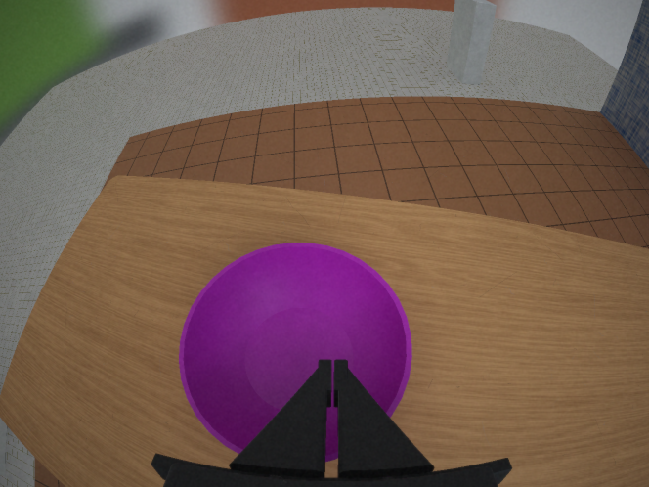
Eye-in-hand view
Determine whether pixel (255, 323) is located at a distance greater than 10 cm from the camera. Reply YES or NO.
YES
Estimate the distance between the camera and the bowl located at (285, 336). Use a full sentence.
The bowl located at (285, 336) has a depth from the camera of 18.8 cm.
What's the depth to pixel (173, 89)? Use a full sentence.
The estimated depth of pixel (173, 89) from the camera is 225.7 cm.
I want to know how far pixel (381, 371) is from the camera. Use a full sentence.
The distance between the lens and pixel (381, 371) is 15.9 cm.
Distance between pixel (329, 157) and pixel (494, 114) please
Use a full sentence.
From pixel (329, 157) to pixel (494, 114) it is 22.0 cm.
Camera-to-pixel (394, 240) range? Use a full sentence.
Looking through the camera, pixel (394, 240) is about 22.8 cm away.
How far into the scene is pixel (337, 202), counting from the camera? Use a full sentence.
The camera is separated from pixel (337, 202) by 25.3 cm.
